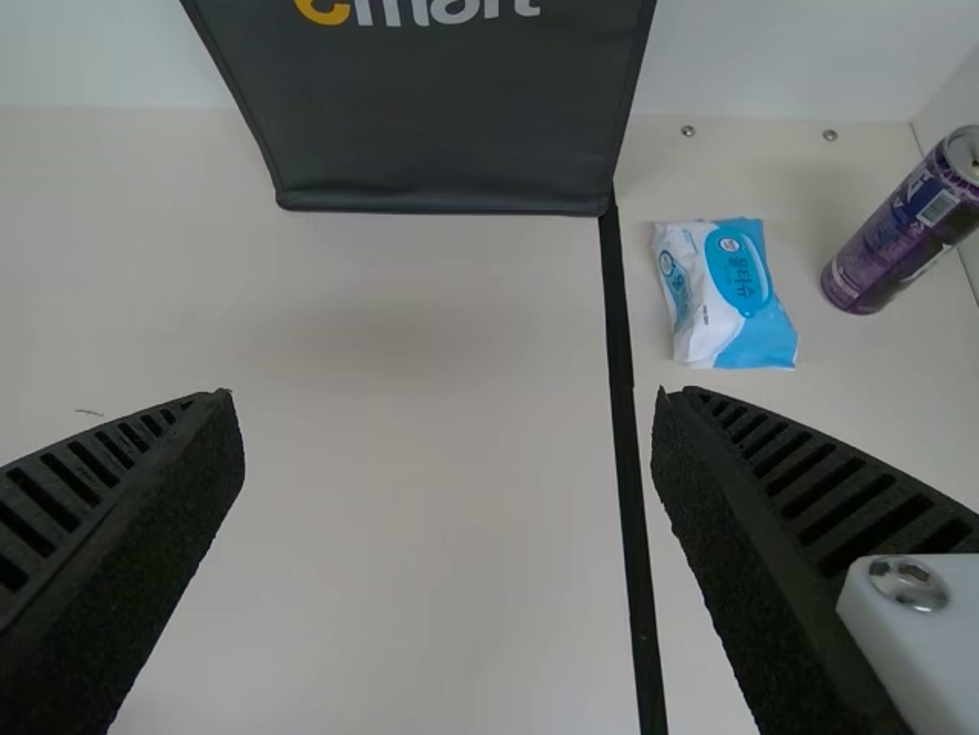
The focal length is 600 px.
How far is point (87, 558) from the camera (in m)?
0.07
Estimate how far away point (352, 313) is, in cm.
49.7
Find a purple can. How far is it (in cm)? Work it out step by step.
Pixel: (903, 222)
Edge pixels: (888, 198), (945, 251)
Size in the image = sqrt((945 - 888)^2 + (251 - 198)^2) = 78 px
True size: about 5.3 cm
Distance = focal length * true size / size in the image = 600 * 5.3 / 78 = 40.8 cm
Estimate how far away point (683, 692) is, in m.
0.38
